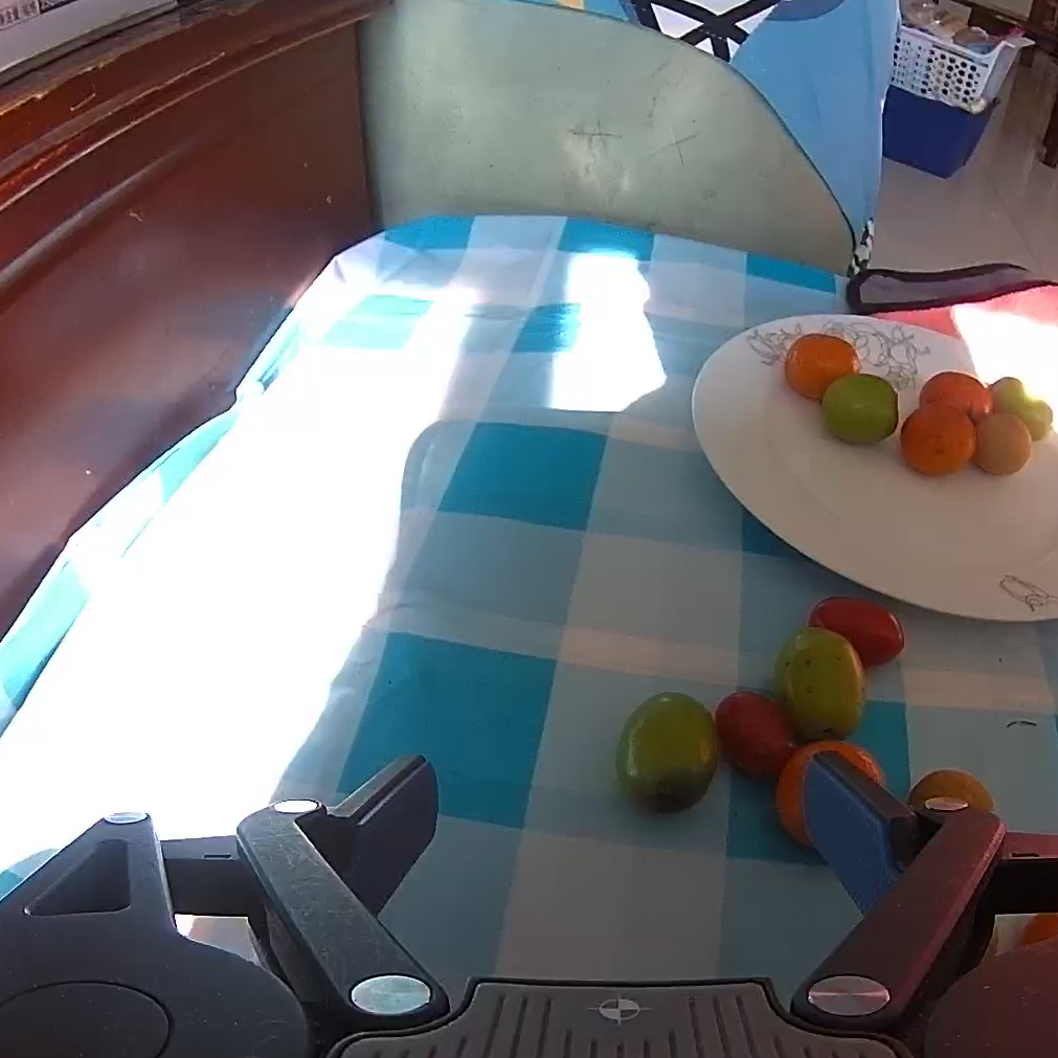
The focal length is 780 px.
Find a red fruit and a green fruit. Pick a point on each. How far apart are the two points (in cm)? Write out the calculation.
Red fruit: pixel (861, 624), depth ≈ 24.2 cm
Green fruit: pixel (820, 676), depth ≈ 22.0 cm
Gap across the image ≈ 2.3 cm
Depth gap = 24.2 − 22.0 = 2.2 cm
Distance = √(gap across the image² + depth gap²) = √(2.3² + 2.2²) = 3.2 cm
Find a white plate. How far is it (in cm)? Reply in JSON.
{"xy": [1036, 543], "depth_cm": 28.6}
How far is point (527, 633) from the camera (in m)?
0.251
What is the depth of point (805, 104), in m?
0.376
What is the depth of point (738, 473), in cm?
29.0
